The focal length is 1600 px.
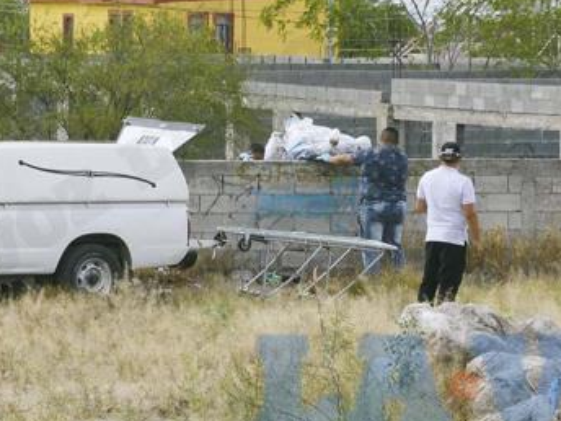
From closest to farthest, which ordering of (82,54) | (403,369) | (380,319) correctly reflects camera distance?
(403,369) → (380,319) → (82,54)

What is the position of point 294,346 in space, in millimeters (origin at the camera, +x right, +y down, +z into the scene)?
(99, 979, 11494)

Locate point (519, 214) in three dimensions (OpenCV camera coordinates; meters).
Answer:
(2.97, 0.05, 19.93)

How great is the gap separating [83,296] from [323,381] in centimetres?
645

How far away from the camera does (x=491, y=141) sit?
3229 cm

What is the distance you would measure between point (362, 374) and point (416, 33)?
44780mm

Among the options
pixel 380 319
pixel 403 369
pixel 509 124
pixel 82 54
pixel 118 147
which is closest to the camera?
pixel 403 369

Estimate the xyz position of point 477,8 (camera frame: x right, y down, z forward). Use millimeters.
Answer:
(6041, -6194, 49217)

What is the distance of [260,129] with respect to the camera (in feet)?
99.3

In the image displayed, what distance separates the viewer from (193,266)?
62.3 ft

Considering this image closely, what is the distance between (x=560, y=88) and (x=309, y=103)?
317 inches

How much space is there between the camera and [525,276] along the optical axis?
62.8 ft

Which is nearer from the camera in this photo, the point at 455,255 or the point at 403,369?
the point at 403,369

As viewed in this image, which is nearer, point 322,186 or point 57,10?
point 322,186

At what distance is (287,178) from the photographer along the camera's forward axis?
19.5 meters

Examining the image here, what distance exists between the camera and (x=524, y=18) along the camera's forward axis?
47370 mm

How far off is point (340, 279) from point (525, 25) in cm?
3004

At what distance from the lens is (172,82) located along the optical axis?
2445cm

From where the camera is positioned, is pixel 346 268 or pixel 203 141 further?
pixel 203 141

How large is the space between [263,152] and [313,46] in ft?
131

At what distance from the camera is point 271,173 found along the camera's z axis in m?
19.4

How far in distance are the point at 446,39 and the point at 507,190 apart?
30.5 meters

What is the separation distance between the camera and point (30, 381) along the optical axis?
12278mm
